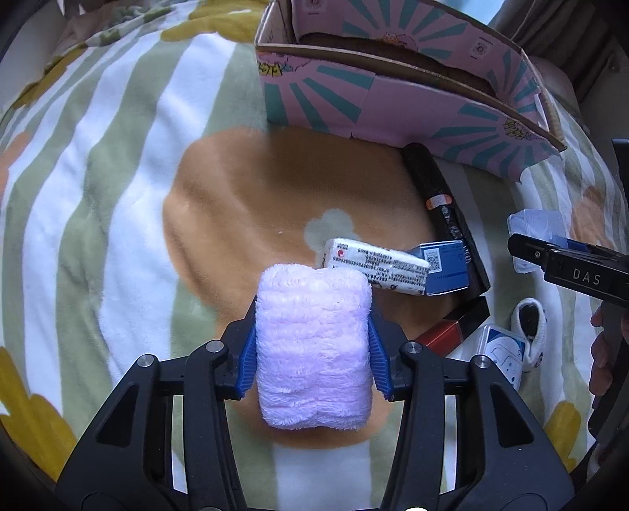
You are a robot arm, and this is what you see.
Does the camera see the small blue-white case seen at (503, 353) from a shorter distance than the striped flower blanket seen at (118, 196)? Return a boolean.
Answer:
true
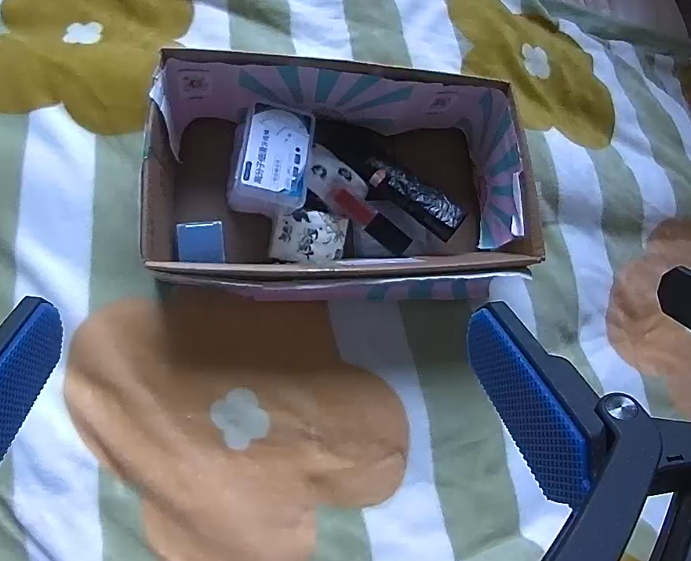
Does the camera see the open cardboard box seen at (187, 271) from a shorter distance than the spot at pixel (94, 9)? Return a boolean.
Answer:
true
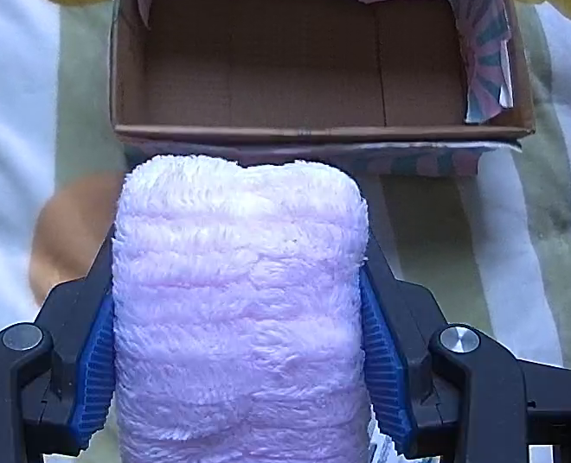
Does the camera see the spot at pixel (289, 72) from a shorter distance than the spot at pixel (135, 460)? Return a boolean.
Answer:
false
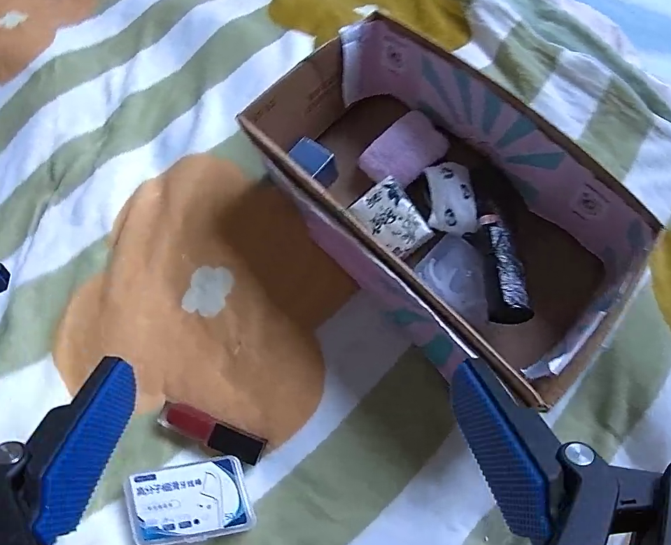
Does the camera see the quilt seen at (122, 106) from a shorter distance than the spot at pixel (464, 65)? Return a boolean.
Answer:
false
